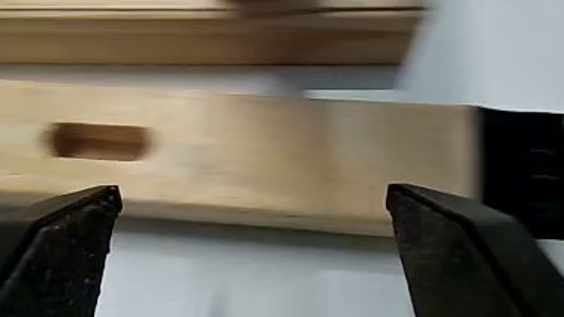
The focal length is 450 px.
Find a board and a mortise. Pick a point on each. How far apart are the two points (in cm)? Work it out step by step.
Board: at (301, 163), depth ≈ 13.0 cm
Mortise: at (124, 144), depth ≈ 14.4 cm
Gap in the image plane ≈ 5.5 cm
Depth gap = 14.4 − 13.0 = 1.4 cm
Total distance = √(gap in the image plane² + depth gap²) = √(5.5² + 1.4²) = 5.7 cm
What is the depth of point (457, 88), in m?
0.152
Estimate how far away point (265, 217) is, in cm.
12.9
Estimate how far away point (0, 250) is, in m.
0.066
